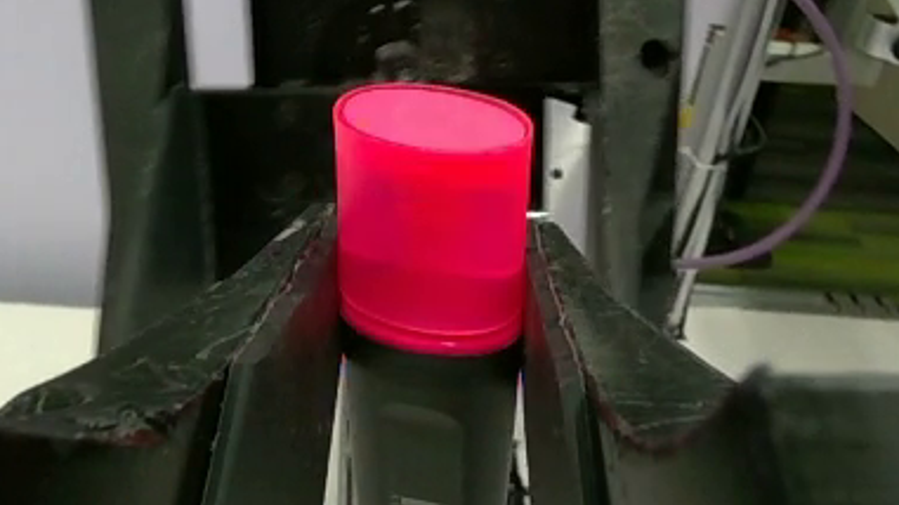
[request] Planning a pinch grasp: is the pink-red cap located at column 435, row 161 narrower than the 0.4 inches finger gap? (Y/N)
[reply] N
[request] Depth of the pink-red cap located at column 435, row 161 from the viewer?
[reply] 4.4 inches
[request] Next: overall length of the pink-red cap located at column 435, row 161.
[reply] 1.4 inches
